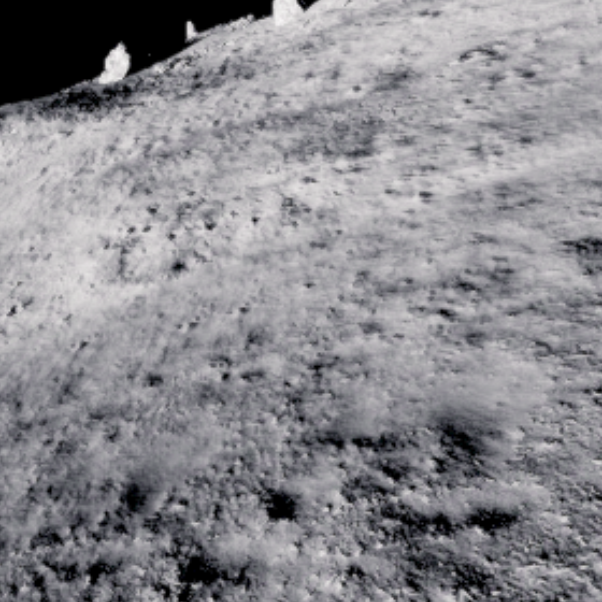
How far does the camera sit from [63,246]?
2584 centimetres

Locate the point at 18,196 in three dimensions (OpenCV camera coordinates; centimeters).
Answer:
(-1397, -483, 3815)

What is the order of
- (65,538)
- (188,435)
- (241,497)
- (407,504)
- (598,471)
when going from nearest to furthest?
1. (598,471)
2. (407,504)
3. (241,497)
4. (65,538)
5. (188,435)

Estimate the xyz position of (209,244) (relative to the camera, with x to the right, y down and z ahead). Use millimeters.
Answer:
(-2277, -1336, 18969)

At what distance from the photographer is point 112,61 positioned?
63031mm

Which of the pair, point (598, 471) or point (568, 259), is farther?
point (568, 259)

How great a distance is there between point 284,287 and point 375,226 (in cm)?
251

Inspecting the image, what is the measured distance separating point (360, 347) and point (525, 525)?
503cm

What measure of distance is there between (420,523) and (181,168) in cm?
2464

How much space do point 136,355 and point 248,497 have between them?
6.97 metres

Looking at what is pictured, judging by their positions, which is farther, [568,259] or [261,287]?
[261,287]

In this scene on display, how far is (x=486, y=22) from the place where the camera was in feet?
90.4

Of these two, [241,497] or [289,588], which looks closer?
[289,588]

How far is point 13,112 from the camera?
59.2 m

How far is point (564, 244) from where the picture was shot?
33.0ft

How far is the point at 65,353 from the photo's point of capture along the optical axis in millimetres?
15620

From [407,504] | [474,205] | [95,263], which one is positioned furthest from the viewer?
[95,263]

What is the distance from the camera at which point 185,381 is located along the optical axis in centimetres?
1139

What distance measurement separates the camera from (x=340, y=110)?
25433mm

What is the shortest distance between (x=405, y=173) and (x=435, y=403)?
34.1 ft

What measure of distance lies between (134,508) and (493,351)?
4.61m

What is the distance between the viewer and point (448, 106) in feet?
66.0

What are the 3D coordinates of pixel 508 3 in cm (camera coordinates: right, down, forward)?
(846, -1160, 2913)
